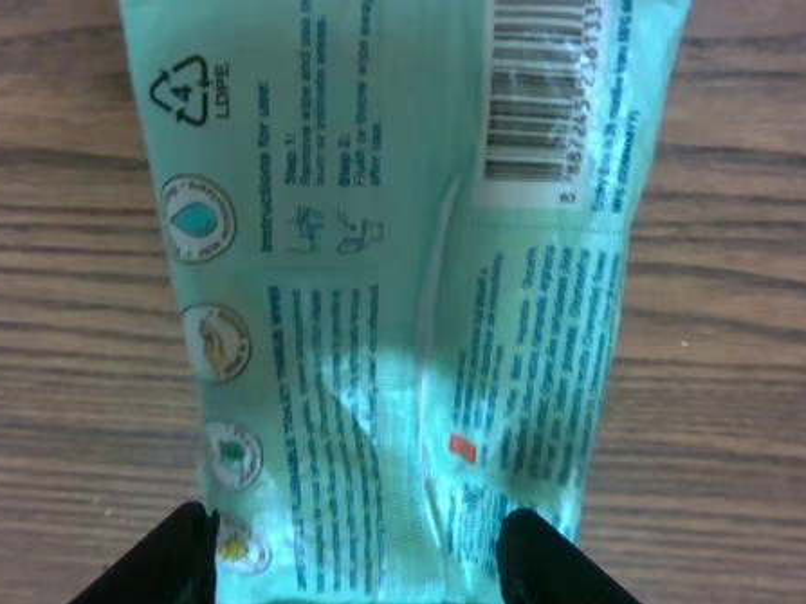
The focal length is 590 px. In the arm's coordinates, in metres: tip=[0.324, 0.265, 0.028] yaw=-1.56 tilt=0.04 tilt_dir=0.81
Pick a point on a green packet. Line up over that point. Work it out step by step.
Green packet: pixel (361, 237)
Spot straight below the gripper: (372, 530)
Gap right in the picture ≈ -0.002 m
Gap up in the picture ≈ 0.048 m
Picture right, in the arm's axes = (cos(yaw), sin(yaw)) = (cos(-1.56), sin(-1.56)) = (0.011, -1.000)
Picture up, in the arm's axes = (-sin(yaw), cos(yaw)) = (1.000, 0.011)
Move = gap right × picture right + gap up × picture up = -0.002 × (0.011, -1.000) + 0.048 × (1.000, 0.011) = (0.048, 0.003) m
Goal = tip + move = (0.324, 0.265) + (0.048, 0.003) = (0.372, 0.268) m
Length of the move = √(0.048² + 0.003²) = 0.048 m
Already lined up (within 0.02 m)? 0.048 ≥ 0.02, so no
